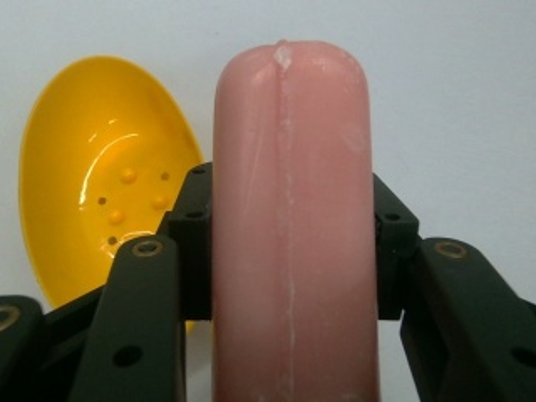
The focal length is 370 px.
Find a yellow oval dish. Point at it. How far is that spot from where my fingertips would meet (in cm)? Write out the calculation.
Where the fingertips would meet: pixel (270, 185), depth ≈ 10.8 cm
Yellow oval dish: pixel (101, 191), depth ≈ 17.0 cm
Forward = object depth - fingertip depth = 17.0 - 10.8 = 6.2 cm
Right of the fingertips ≈ -7.6 cm
Down from the fingertips ≈ 0.0 cm
Distance = √(forward² + right² + down²) = √(6.2² + (-7.6)² + 0.0²) = 9.8 cm
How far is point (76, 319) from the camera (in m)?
0.07
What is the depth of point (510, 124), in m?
0.22
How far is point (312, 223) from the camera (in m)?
0.07
